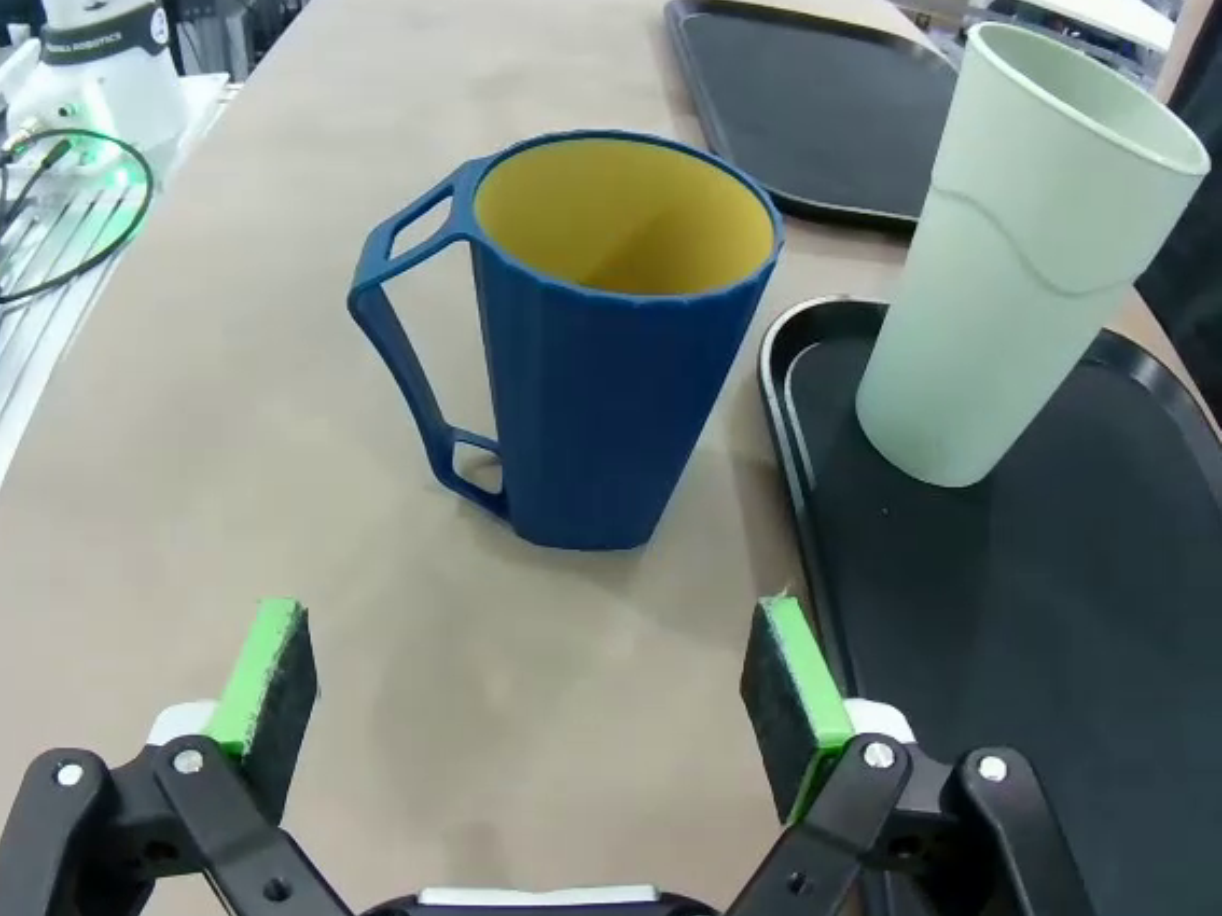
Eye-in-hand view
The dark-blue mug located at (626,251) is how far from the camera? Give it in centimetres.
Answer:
23.3 cm.
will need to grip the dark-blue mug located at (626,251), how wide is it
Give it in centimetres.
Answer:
9.9 cm.
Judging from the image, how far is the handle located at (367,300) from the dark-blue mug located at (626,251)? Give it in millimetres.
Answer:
83 mm.
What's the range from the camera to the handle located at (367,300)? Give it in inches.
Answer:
7.7 in.
